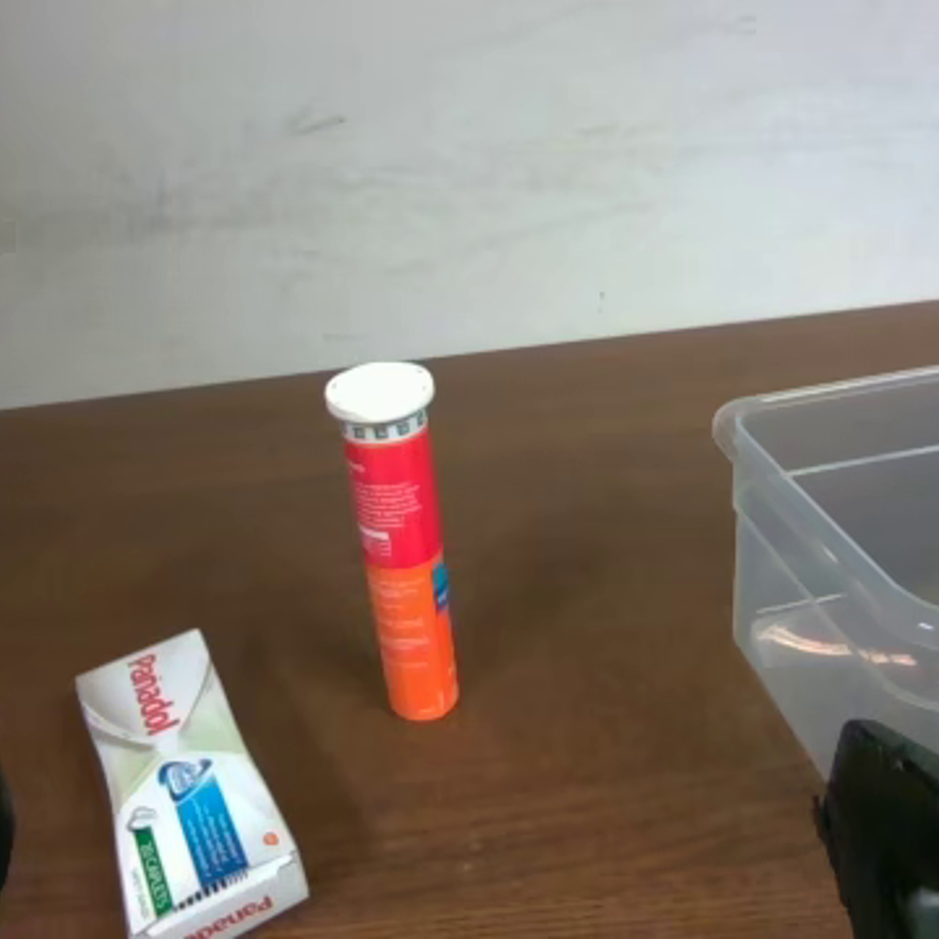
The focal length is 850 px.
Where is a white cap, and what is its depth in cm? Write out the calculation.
Position in the image: (379, 392)
Endpoints: (327, 393), (431, 393)
Size in the image = 431 - 327 = 104 px
Physical size ~ 3.3 cm
Depth = focal length * physical size / size in the image = 850 * 3.3 / 104 = 27.0 cm
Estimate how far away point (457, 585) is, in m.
0.397
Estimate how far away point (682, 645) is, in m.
0.347
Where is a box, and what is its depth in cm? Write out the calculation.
Position in the image: (204, 846)
Endpoints: (112, 823), (255, 767)
Size in the image = sqrt((255 - 112)**2 + (823 - 767)**2) = 154 px
Physical size ~ 4.6 cm
Depth = focal length * physical size / size in the image = 850 * 4.6 / 154 = 25.4 cm
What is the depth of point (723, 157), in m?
0.574
